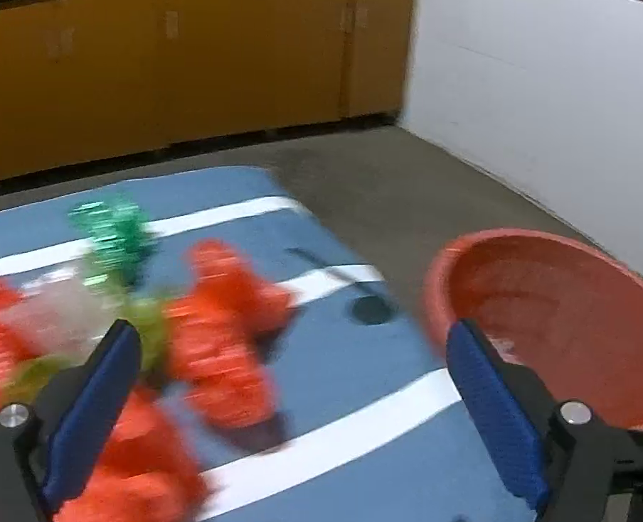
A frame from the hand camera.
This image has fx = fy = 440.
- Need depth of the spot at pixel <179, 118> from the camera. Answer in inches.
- I'd estimate 59.8 in.
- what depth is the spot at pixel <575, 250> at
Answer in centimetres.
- Roughly 42.6 cm.
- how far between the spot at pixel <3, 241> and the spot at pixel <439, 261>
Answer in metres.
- Somewhere around 0.422 m.
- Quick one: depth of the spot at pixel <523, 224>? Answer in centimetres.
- Maybe 141.5 cm.
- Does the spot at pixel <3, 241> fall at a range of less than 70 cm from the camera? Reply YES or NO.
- YES
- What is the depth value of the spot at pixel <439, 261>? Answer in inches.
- It's roughly 15.1 in from the lens.
